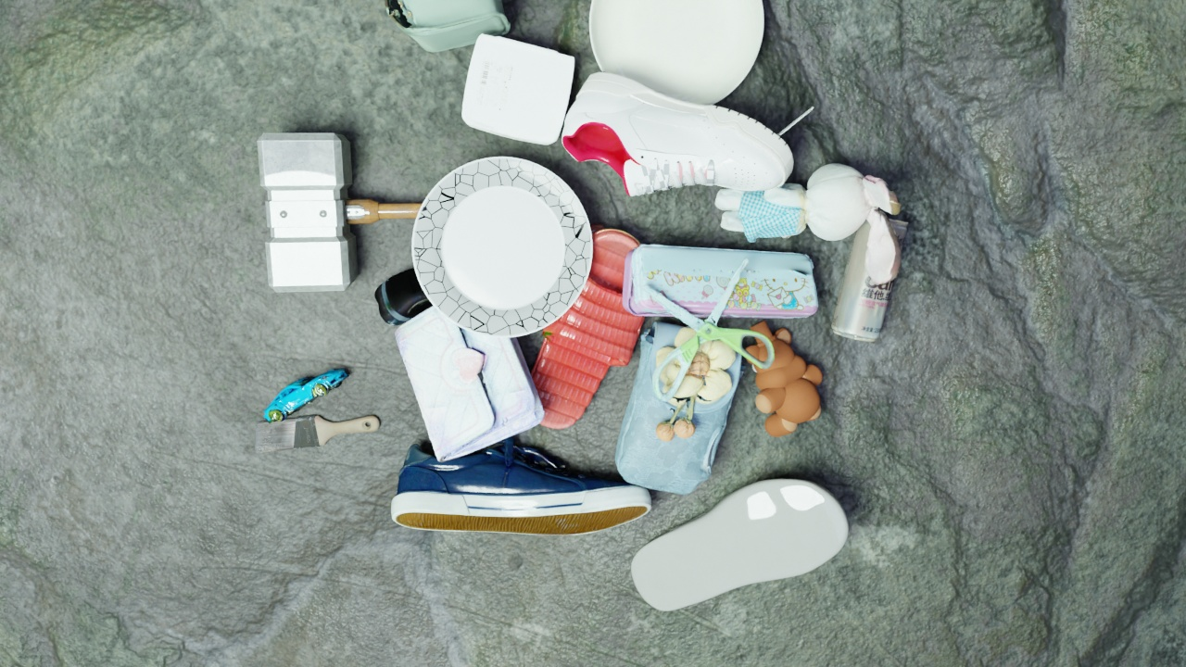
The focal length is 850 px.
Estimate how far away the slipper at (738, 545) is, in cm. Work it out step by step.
Edges: (630, 571), (844, 512)
True size parallel to the image plane ≈ 26.1 cm
Size in pixels = √((844 − 630)² + (571 − 512)²) = 222 px
Depth = focal length × true size ÷ size in pixels = 850 × 26.1 ÷ 222 = 99.9 cm
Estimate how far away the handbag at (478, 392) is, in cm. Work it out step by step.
Edges: (435, 307), (487, 447)
True size parallel to the image plane ≈ 16.3 cm
Size in pixels = √((487 − 435)² + (447 − 307)²) = 149 px
Depth = focal length × true size ÷ size in pixels = 850 × 16.3 ÷ 149 = 93.0 cm
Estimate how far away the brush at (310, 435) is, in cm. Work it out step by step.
Edges: (256, 437), (381, 422)
True size parallel to the image plane ≈ 14.8 cm
Size in pixels = √((381 − 256)² + (437 − 422)²) = 126 px
Depth = focal length × true size ÷ size in pixels = 850 × 14.8 ÷ 126 = 99.8 cm
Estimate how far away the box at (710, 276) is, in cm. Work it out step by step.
Edges: (623, 279), (815, 284)
True size parallel to the image plane ≈ 20.7 cm
Size in pixels = √((815 − 623)² + (284 − 279)²) = 192 px
Depth = focal length × true size ÷ size in pixels = 850 × 20.7 ÷ 192 = 91.6 cm
